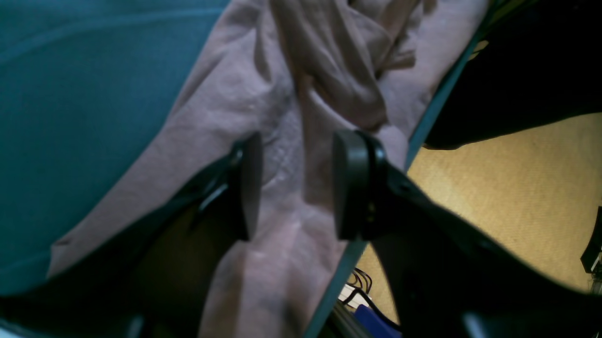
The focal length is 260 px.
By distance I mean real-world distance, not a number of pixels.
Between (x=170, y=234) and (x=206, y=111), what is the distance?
10.5 cm

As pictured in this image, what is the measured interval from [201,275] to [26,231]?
0.149 metres

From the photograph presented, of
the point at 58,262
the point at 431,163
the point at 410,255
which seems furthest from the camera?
the point at 431,163

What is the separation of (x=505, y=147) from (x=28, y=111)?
1.719 m

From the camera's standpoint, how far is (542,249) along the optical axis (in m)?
1.316

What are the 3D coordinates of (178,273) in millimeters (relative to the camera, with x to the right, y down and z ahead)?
(-34, 28, 69)

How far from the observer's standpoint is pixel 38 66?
0.518 feet

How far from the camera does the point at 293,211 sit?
7.13 inches

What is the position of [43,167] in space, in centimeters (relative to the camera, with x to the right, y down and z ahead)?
(-16.1, -0.3, 15.4)

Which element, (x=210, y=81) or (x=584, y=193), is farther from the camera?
(x=584, y=193)

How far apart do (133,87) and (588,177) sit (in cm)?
218.1

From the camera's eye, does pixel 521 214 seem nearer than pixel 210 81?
No

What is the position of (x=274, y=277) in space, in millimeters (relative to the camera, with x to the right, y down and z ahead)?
(-21, 72, 174)

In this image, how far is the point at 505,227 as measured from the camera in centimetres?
128.2

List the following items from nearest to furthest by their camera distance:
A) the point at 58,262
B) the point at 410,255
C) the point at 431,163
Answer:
the point at 410,255 < the point at 58,262 < the point at 431,163

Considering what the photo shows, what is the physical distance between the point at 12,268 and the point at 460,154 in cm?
148.3

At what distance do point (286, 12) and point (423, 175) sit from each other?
120.6 centimetres

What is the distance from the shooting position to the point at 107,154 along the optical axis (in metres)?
0.162

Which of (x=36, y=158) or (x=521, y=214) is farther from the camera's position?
(x=521, y=214)

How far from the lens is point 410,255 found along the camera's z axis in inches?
2.95

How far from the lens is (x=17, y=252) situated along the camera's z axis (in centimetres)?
14.7

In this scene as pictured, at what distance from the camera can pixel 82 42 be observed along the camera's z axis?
165 mm

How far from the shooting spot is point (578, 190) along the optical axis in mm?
1423
